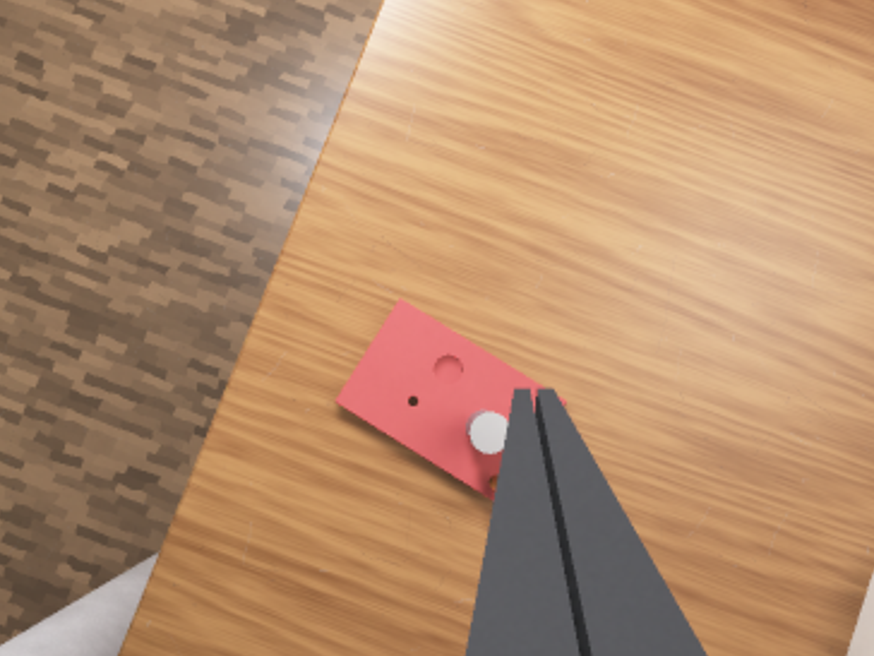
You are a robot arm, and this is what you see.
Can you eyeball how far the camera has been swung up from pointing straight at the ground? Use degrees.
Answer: 4 degrees.
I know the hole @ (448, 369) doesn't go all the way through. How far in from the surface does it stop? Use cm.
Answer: 0.4 centimetres.
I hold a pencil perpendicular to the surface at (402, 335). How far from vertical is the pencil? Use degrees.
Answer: 0 degrees.
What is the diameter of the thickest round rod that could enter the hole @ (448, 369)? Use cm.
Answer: 1.6 centimetres.
